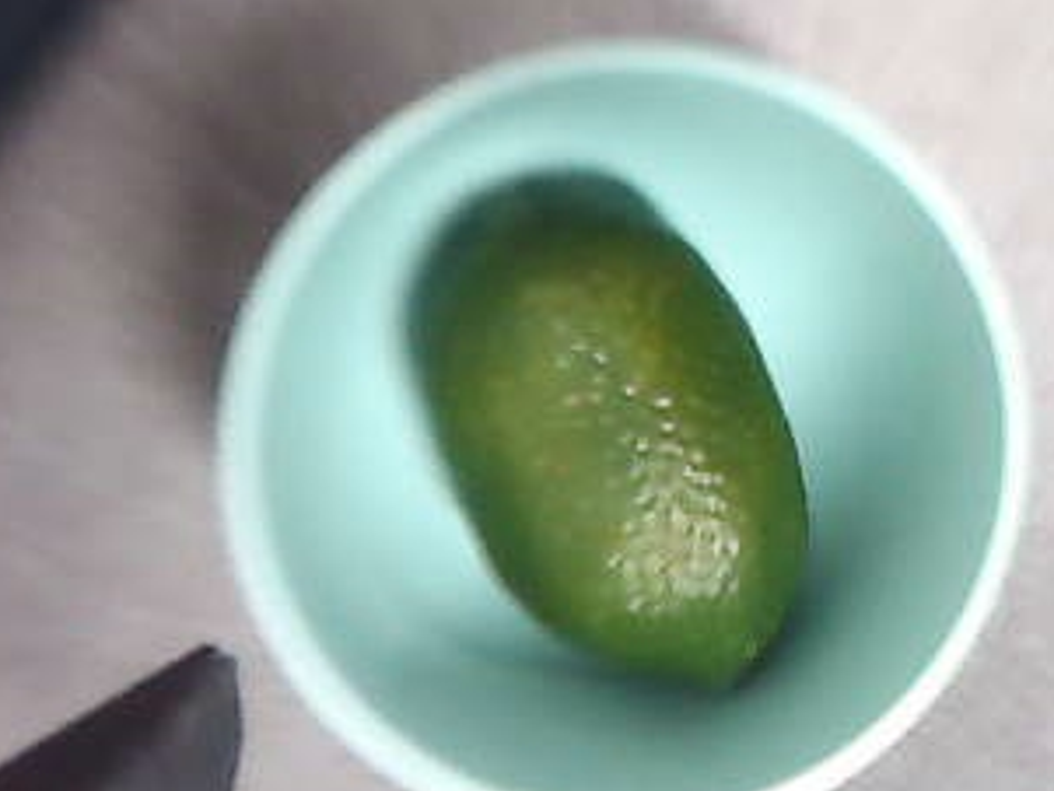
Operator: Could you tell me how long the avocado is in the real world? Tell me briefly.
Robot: 8.8 cm end to end.
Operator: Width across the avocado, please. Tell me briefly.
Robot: 5.4 cm
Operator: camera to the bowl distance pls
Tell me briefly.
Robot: The depth is 26.7 cm.
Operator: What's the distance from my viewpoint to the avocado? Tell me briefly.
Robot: Around 24.4 cm.
